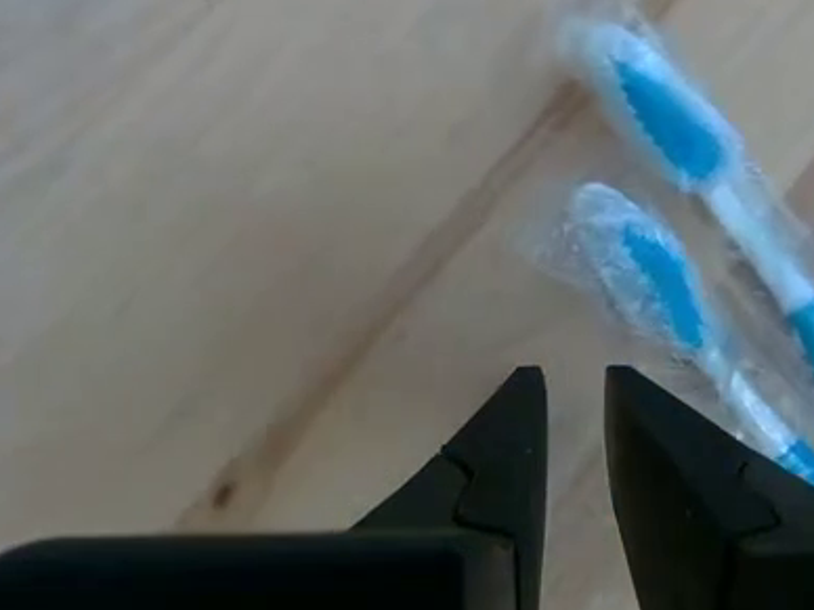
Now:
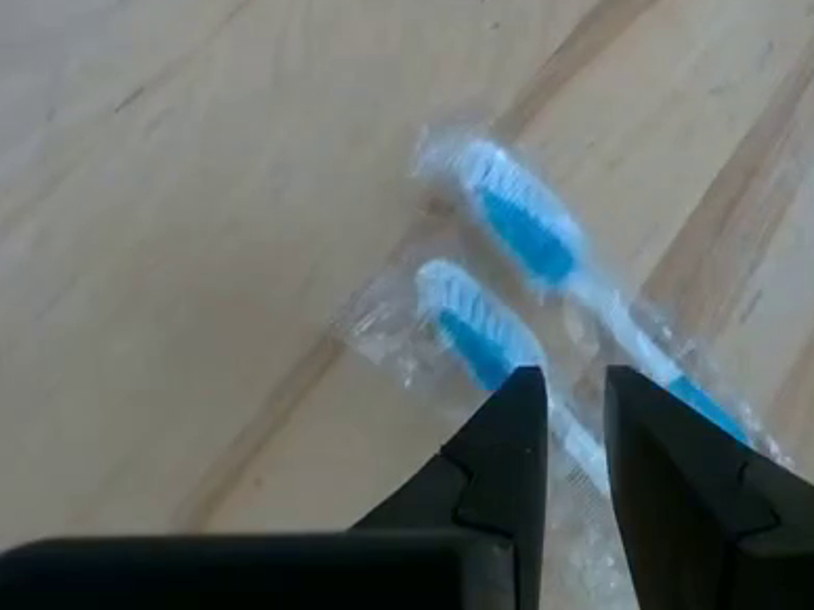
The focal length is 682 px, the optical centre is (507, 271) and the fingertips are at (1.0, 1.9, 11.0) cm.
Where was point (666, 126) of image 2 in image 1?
out of view
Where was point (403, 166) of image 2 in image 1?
[531, 51]
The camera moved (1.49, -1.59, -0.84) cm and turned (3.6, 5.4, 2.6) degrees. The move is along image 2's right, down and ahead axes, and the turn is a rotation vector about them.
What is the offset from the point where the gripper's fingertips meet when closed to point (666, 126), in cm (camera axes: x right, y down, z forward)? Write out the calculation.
Same point in image 1: out of view, so can't triangulate
Depth ≈ 14.9 cm
Right of the camera = (x − centre x) × depth ÷ focal length = (666 − 507) × 14.9 ÷ 682 = 3.5 cm
Down from the camera = (y − centre y) × depth ÷ focal length = (126 − 271) × 14.9 ÷ 682 = -3.2 cm
From the fingertips = (right, down, depth) − fingertips = (3.5, -3.2, 14.9) − (1.0, 1.9, 11.0) = (2.5, -5.1, 3.9) cm
Would closing now pinch that exact spot? no
